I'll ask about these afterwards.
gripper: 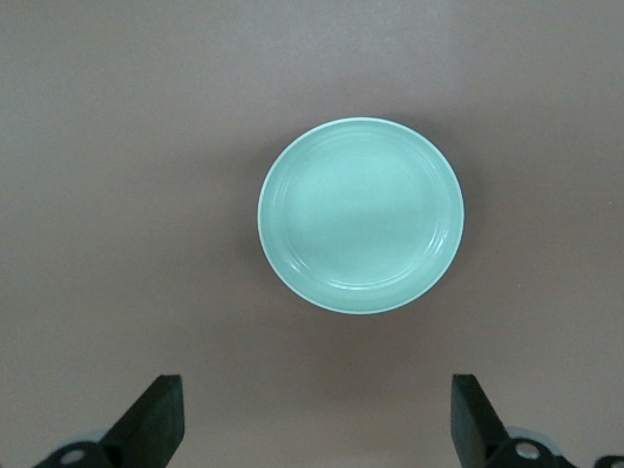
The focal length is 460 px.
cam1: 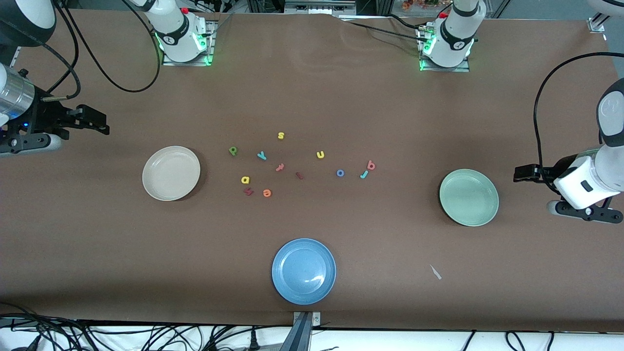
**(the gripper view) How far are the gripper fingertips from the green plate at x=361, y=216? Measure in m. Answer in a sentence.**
That's about 0.298 meters.

